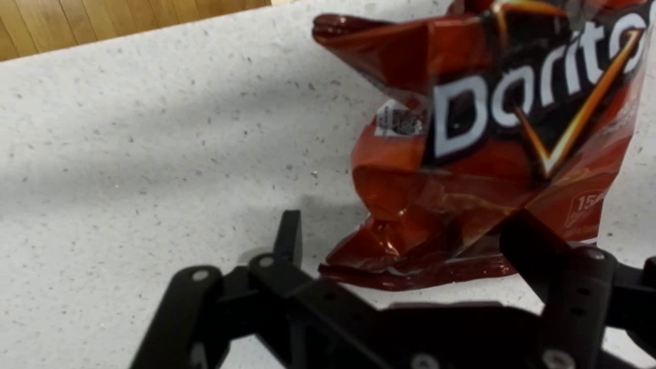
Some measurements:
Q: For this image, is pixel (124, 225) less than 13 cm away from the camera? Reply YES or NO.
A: NO
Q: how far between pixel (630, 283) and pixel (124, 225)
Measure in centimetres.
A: 21.2 cm
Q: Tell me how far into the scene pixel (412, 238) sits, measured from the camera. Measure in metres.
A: 0.134 m
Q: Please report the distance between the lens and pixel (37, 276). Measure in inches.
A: 8.3 in
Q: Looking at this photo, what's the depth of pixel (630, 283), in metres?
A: 0.107 m
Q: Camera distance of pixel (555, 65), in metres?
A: 0.097 m
